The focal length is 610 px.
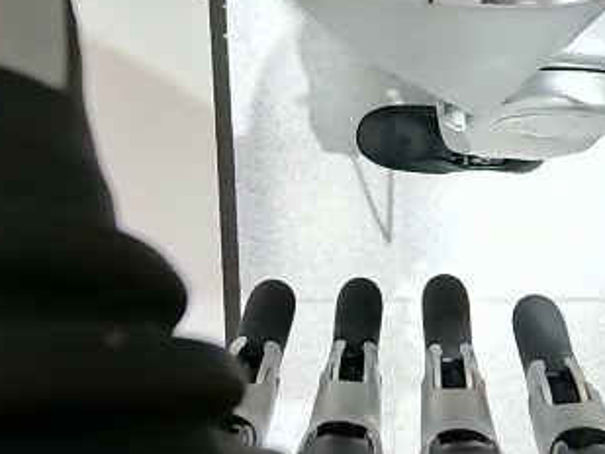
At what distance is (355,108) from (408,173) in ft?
0.269

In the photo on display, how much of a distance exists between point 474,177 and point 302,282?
0.199 metres

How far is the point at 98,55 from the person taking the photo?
0.393 m

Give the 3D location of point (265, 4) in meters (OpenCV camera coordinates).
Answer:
(-0.035, -0.217, 0.594)

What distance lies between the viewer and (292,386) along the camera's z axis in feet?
2.064

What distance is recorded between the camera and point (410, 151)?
21.82 inches

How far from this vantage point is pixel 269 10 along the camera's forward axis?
0.594 m

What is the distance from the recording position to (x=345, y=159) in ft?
1.954

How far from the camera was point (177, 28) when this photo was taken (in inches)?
19.11

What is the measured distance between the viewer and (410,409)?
608 mm

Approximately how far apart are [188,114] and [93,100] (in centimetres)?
12.1

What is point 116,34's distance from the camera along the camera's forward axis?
1.340 ft

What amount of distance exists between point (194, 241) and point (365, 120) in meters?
0.192

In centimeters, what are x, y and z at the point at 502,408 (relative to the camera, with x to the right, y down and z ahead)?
(19.4, 17.4, 59.1)

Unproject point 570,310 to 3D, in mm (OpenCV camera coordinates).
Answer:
(257, 80, 569)

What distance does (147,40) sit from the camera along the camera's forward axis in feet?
1.455
